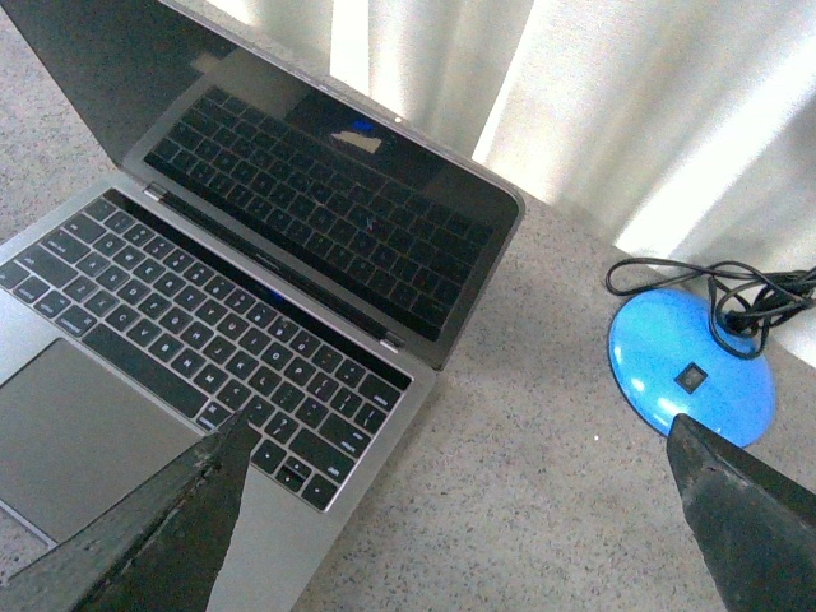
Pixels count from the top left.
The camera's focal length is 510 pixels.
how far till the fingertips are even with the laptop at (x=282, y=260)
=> about 237 mm
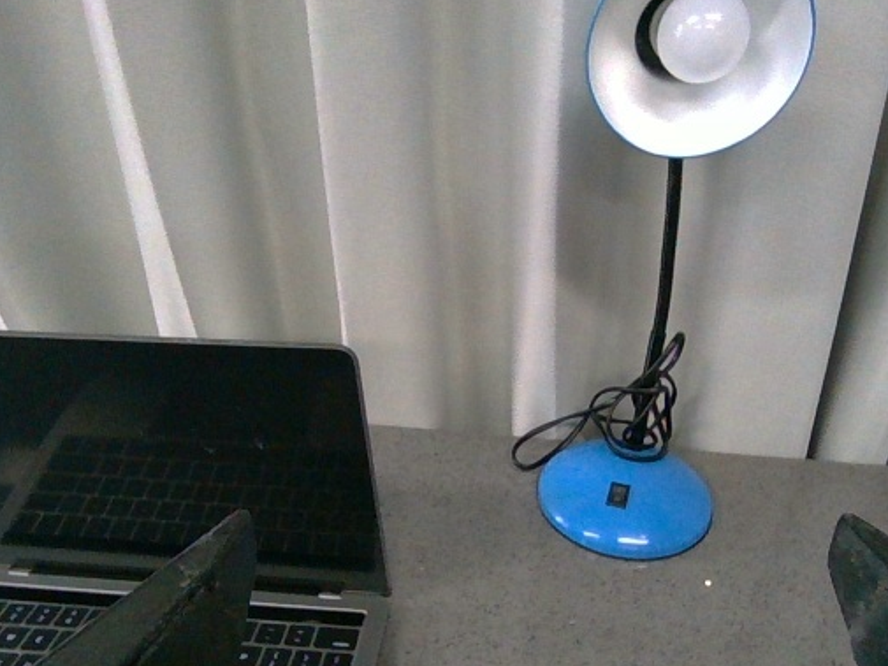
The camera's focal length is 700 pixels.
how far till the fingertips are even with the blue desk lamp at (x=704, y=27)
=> about 328 mm
